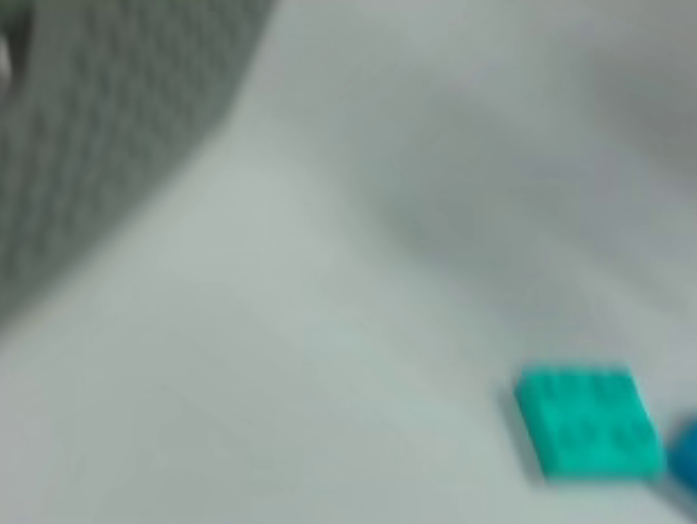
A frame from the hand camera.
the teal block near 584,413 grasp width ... 33 mm
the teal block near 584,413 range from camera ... 357 mm
